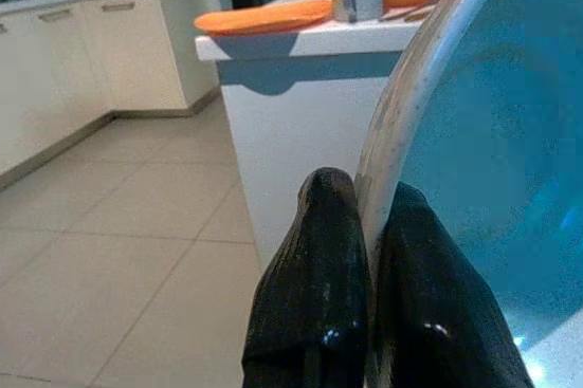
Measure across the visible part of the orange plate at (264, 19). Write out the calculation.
Actual size ≈ 19.7 cm
Edge pixels: (197, 28), (332, 11)
Size in the image = √((332 - 197)² + (28 - 11)²) = 136 px
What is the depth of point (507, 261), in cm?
14.8
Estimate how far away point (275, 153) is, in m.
0.706
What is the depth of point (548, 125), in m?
0.138
